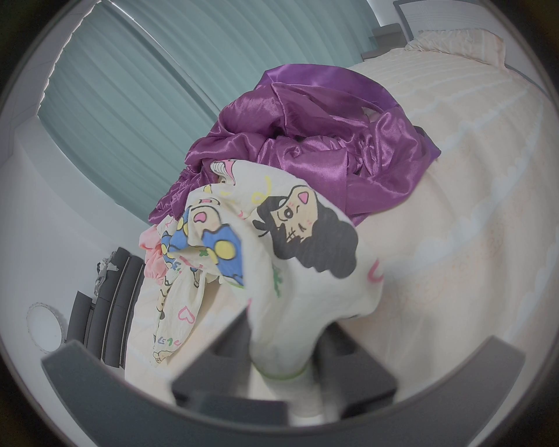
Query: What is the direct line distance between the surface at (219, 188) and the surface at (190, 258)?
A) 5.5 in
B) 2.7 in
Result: B
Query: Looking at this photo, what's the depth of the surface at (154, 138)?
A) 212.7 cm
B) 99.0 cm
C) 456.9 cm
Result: B
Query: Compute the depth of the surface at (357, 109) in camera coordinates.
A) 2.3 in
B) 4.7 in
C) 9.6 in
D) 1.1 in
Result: B
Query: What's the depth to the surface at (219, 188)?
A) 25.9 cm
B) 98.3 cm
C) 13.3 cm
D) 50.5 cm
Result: C
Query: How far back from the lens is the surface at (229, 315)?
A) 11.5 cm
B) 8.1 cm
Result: A
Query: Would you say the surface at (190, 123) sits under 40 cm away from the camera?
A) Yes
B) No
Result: B
